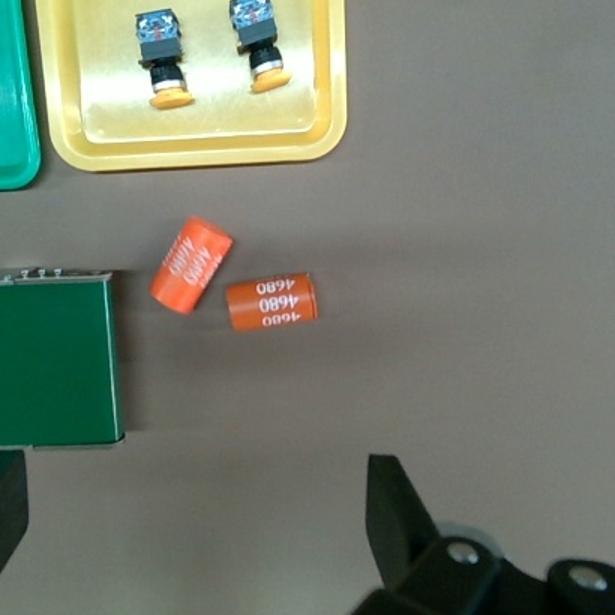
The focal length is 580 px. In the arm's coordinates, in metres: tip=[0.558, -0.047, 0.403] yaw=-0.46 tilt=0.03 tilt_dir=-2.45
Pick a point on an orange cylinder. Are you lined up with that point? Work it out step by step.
Orange cylinder: pixel (195, 255)
Spot straight below the gripper: (230, 259)
Gap right in the image ≈ -0.032 m
Gap up in the image ≈ 0.008 m
Image right, in the arm's axes = (cos(yaw), sin(yaw)) = (cos(-0.46), sin(-0.46)) = (0.896, -0.444)
Image up, in the arm's axes = (-sin(yaw), cos(yaw)) = (0.444, 0.896)
Move = gap right × image right + gap up × image up = -0.032 × (0.896, -0.444) + 0.008 × (0.444, 0.896) = (-0.025, 0.021) m
New position = tip + move = (0.558, -0.047) + (-0.025, 0.021) = (0.533, -0.026) m
Distance to move = √((-0.025)² + 0.021²) = 0.033 m
Lined up (within 0.02 m)? 0.033 ≥ 0.02, so no
